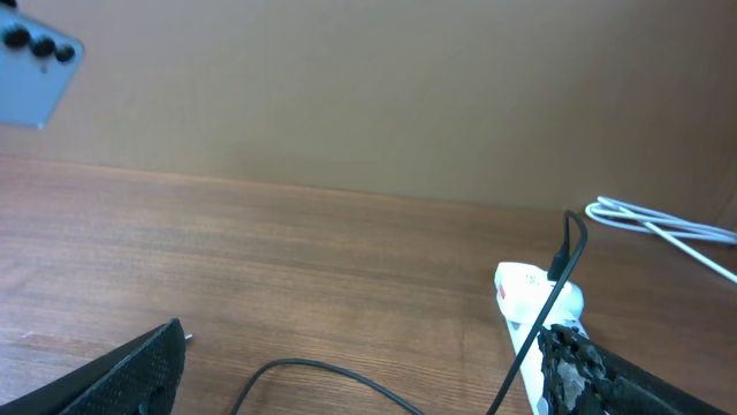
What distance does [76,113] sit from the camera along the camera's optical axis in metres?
0.63

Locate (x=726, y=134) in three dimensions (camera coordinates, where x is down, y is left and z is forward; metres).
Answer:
(-0.104, -0.522, 0.536)

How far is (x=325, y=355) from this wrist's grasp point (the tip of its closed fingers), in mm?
248

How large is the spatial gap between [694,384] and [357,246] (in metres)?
0.35

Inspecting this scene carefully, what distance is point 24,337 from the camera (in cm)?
31.7

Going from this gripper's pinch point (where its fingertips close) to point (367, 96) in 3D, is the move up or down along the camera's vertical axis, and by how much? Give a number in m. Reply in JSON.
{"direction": "up", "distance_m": 0.202}

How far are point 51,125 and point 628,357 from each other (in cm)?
89.7

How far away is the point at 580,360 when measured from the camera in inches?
3.10

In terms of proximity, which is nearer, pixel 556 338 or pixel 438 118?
pixel 556 338

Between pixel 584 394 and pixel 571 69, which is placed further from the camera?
pixel 571 69

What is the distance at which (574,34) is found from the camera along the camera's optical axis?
50.2 cm

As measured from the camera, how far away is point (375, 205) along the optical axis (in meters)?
0.60

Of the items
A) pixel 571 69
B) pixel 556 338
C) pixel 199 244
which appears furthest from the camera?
pixel 571 69

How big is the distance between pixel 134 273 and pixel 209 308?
0.11 metres

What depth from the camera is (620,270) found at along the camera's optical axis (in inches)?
18.64

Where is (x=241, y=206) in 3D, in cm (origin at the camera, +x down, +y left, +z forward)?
(0.1, 18.6, 56.1)

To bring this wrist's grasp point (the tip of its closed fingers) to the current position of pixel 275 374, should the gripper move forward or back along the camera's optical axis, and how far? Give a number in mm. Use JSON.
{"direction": "forward", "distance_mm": 205}

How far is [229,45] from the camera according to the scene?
1.834 feet

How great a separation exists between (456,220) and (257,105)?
36.1 cm

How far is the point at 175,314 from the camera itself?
0.35 metres

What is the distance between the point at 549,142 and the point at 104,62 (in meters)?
0.71

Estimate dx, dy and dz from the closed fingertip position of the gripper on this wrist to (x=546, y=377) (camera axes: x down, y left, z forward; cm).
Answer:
(0.9, -4.7, 0.0)

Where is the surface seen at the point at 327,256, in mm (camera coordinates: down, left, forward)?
(61, 46, 458)

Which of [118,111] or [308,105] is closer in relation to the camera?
[308,105]

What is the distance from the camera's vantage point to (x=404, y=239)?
20.02 inches

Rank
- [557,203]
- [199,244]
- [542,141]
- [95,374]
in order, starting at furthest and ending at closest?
[557,203] → [542,141] → [199,244] → [95,374]

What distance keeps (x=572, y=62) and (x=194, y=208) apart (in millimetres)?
579
